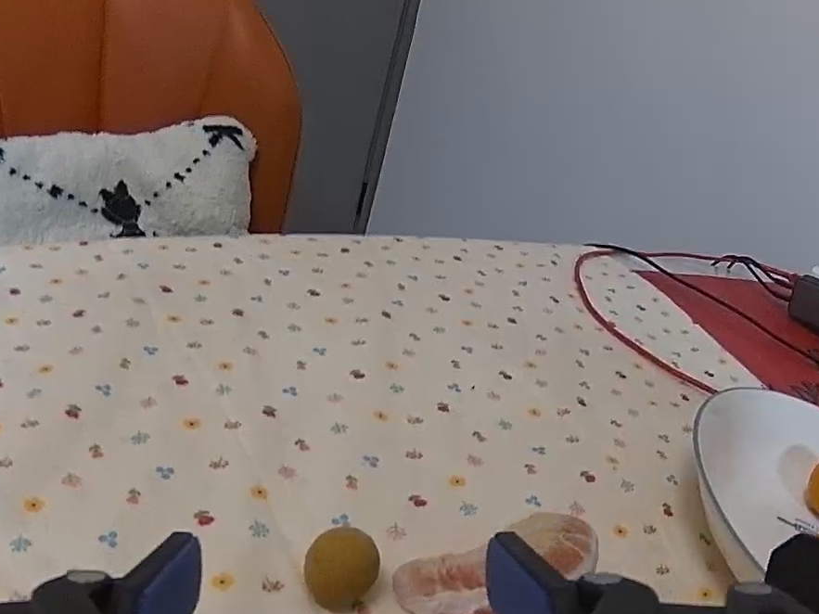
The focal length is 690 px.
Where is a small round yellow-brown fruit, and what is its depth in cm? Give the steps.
Location: (343, 564)
Edge pixels: (311, 594), (369, 537)
Size in the image = √((369 - 311)² + (594 - 537)²) = 81 px
Actual size ≈ 2.8 cm
Depth = focal length · actual size / size in the image = 690 · 2.8 / 81 = 23.9 cm
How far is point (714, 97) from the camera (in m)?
0.94
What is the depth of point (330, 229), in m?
2.06
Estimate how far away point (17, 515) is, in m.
0.23
